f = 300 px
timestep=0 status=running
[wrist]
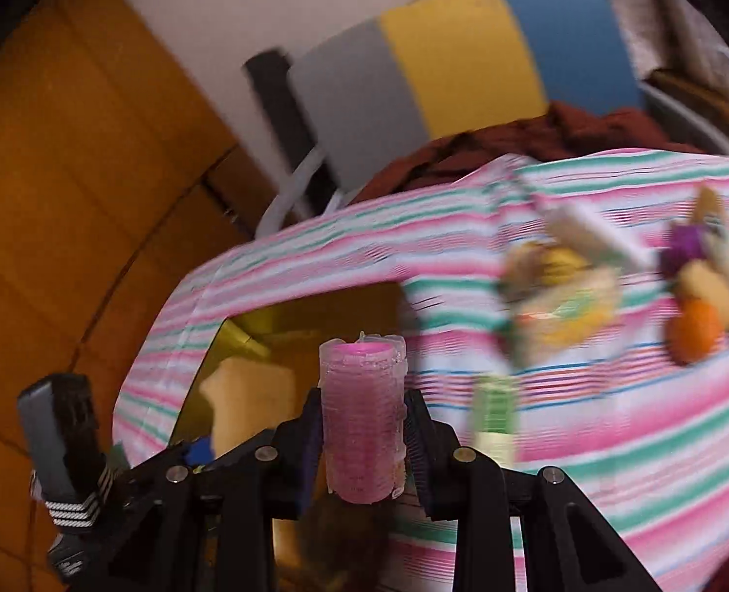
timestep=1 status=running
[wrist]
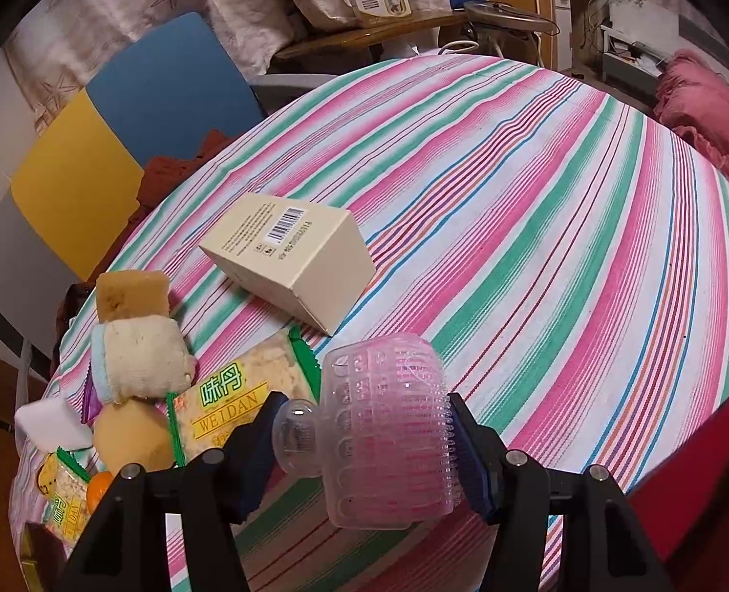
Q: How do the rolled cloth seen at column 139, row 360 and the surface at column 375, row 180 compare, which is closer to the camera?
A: rolled cloth seen at column 139, row 360
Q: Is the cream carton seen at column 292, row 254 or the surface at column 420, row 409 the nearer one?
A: surface at column 420, row 409
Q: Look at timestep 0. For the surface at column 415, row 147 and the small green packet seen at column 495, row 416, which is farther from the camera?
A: surface at column 415, row 147
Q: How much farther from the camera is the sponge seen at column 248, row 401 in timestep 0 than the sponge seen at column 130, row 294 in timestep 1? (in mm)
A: 110
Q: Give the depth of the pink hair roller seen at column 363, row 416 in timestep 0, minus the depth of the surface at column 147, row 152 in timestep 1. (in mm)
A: -520
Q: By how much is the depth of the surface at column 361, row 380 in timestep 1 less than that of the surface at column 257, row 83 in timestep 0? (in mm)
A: 797
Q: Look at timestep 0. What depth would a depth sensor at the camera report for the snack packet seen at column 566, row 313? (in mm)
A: 177
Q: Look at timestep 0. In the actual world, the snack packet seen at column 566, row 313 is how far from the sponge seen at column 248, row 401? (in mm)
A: 319
